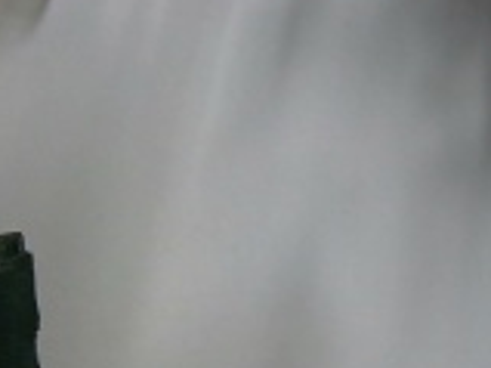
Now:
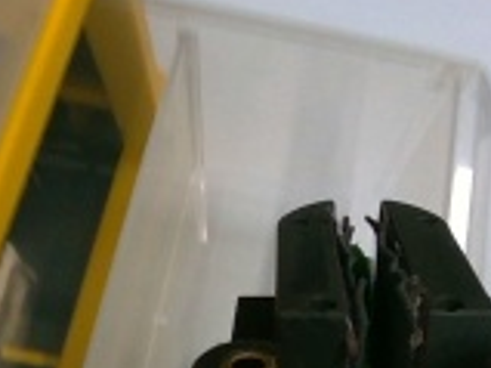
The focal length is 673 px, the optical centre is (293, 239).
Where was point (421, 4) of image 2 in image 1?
out of view
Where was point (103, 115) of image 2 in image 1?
out of view
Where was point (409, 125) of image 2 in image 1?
out of view
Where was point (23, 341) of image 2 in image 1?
out of view
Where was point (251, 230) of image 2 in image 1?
out of view
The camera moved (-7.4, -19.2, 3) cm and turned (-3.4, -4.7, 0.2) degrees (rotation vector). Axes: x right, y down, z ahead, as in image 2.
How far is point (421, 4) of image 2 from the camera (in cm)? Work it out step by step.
Match in image 1: out of view, so can't triangulate
Depth ≈ 29.8 cm
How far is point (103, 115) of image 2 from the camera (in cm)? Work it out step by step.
Match in image 1: out of view, so can't triangulate
Depth ≈ 22.2 cm
